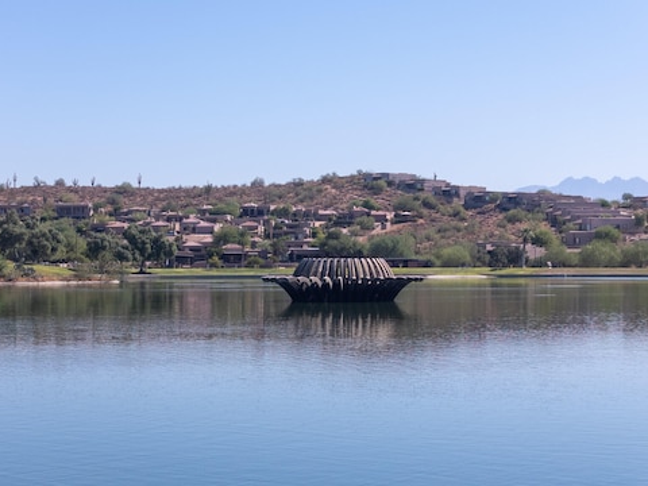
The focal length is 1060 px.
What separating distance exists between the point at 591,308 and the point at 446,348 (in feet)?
105

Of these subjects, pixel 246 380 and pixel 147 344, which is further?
pixel 147 344

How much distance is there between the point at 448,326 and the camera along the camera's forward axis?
209 ft

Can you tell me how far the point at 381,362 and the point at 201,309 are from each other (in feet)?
118

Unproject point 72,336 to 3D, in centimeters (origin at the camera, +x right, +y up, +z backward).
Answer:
(-1384, -515, -5861)

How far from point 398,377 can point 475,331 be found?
63.5 feet

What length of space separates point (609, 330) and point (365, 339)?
15223 millimetres

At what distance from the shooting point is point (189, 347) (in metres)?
52.7

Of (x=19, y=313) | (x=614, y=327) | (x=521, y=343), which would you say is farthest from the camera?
(x=19, y=313)

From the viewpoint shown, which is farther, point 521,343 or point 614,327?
point 614,327

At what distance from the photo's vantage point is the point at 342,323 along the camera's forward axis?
67.3 m

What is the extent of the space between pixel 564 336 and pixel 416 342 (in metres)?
8.83

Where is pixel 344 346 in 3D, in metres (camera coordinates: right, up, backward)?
(1.05, -5.15, -52.96)

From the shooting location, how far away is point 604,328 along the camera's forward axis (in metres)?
62.1

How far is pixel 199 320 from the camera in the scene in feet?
228

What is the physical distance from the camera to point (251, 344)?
176 ft

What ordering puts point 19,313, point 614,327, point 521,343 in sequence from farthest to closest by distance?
point 19,313 > point 614,327 > point 521,343

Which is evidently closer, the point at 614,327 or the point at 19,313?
the point at 614,327

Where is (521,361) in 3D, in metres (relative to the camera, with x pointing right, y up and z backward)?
(8.63, -5.15, -46.15)

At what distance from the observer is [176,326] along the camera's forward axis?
214ft

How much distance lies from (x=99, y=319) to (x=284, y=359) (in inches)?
1065

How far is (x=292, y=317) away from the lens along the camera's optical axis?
7143 cm

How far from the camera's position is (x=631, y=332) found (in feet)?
196
